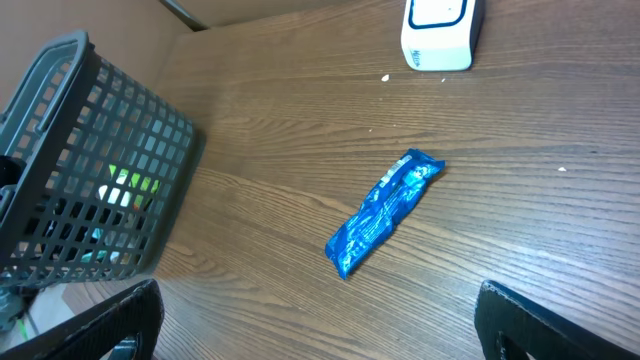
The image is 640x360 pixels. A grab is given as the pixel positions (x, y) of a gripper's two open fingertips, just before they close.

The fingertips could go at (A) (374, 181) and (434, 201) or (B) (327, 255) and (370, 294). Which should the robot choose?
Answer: A

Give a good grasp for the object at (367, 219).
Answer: [[364, 190], [410, 234]]

